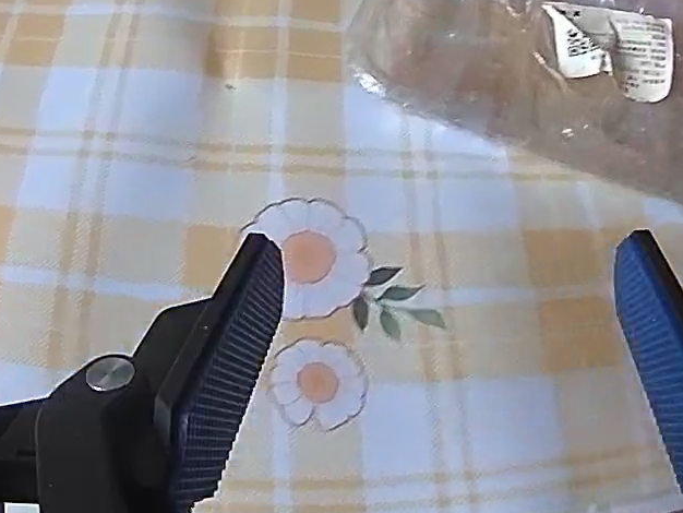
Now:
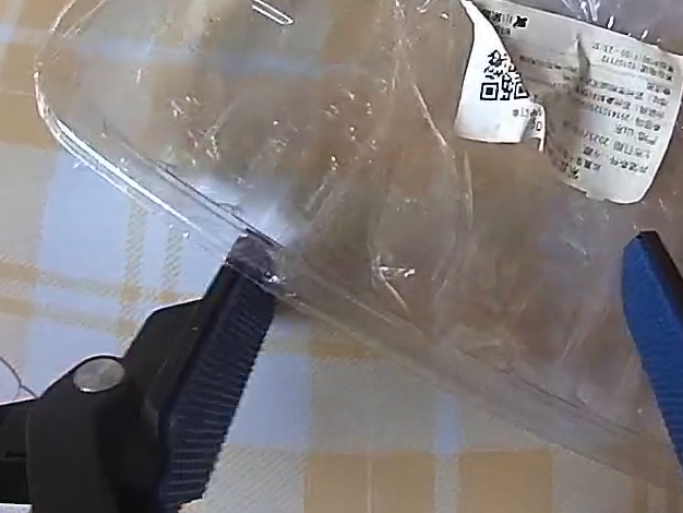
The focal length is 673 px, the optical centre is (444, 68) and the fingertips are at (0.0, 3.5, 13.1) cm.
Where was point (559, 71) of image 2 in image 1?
[605, 37]
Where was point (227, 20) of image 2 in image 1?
[419, 15]
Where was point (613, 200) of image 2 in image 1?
[650, 100]
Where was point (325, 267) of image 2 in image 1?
[512, 138]
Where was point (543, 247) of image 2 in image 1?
[622, 126]
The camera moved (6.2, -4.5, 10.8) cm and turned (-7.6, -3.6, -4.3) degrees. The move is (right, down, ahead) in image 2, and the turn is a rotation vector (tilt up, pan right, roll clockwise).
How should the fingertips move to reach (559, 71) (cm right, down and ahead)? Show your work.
Same point in image 1: (605, 37)
Lens distortion: small
With the camera's turn undone = (605, 37) rotated by (7.6, 3.6, 4.3) degrees = (658, -41)
Parallax in y = -41 - 71 = -112 px
Pixels from centre = -41 - 68 = -109 px
Depth = (focal length * move down - pixels from centre * move ahead) / parallax = (673 * (-4.5) - (-109) * 10.8) / (-112) = (-3028.5 - (-1177.2)) / (-112) = -1851.3 / (-112) = 16.5 cm
Right of the camera = (x - centre x) * depth / focal length = (559 - 444) * 16.5 / 673 = 2.8 cm
Down from the camera = (y - centre y) * depth / focal length = (71 - 68) * 16.5 / 673 = 0.1 cm
Offset = (right, down, depth) - fingertips = (2.8, 0.1, 16.5) - (0.0, 3.5, 13.1) = (2.8, -3.4, 3.4) cm
Between the fingers? no
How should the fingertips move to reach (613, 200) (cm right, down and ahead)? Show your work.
Same point in image 1: (650, 100)
Lens distortion: small
With the camera's turn undone = (650, 100) rotated by (7.6, 3.6, 4.3) degrees = (698, 28)
Parallax in y = 28 - 200 = -172 px
Pixels from centre = 28 - 68 = -40 px
Depth = (focal length * move down - pixels from centre * move ahead) / parallax = (673 * (-4.5) - (-40) * 10.8) / (-172) = (-3028.5 - (-432)) / (-172) = -2596.5 / (-172) = 15.1 cm
Right of the camera ≈ 3.9 cm
Down from the camera ≈ 3.1 cm
Offset = (right, down, depth) - fingertips = (3.9, 3.1, 15.1) - (0.0, 3.5, 13.1) = (3.9, -0.4, 2.0) cm
Between the fingers? no
